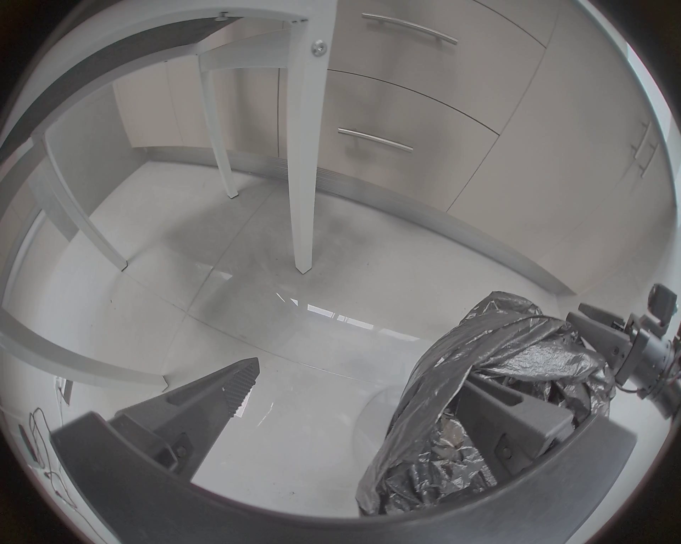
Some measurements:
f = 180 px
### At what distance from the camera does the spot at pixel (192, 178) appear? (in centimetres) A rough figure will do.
roughly 49 cm

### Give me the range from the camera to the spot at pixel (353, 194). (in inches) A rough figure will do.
roughly 21 in

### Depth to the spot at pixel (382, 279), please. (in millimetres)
roughly 413 mm

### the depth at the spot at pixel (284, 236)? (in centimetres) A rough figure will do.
roughly 43 cm

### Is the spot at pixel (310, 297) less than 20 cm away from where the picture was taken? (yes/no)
no

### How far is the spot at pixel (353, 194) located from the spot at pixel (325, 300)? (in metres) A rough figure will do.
roughly 0.34 m

